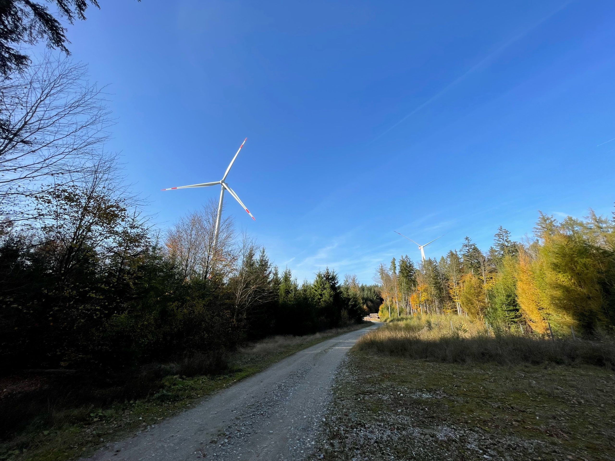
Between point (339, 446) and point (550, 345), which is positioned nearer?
point (339, 446)

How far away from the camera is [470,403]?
21.4ft

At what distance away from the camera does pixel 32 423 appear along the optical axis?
5.13 metres

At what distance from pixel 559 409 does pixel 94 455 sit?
33.3ft

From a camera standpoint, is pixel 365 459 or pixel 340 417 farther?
pixel 340 417

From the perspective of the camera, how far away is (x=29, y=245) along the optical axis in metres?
7.53

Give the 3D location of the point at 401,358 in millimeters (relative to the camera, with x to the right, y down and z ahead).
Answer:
(5599, 7616, 14117)

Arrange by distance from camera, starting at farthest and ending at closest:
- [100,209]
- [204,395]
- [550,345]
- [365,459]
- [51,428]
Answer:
[550,345]
[100,209]
[204,395]
[51,428]
[365,459]

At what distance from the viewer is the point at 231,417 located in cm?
602

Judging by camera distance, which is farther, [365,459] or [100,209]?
[100,209]

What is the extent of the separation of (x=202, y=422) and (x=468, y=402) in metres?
7.06

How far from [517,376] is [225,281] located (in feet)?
64.4

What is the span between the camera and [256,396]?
25.5 ft

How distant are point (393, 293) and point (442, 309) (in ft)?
46.5

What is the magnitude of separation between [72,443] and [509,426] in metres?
8.88

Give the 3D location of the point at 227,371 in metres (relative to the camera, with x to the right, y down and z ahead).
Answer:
(-3.90, 6.88, 11.55)

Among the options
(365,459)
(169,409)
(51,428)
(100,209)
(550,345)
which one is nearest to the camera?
(365,459)

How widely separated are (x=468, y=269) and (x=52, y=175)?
212 ft

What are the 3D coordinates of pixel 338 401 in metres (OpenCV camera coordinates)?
(0.94, 5.15, 7.14)

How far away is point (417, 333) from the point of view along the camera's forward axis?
63.1 ft

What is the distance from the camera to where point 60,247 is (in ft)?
29.8

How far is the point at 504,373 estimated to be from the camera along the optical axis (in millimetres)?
9352

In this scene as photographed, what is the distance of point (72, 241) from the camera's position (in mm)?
9055
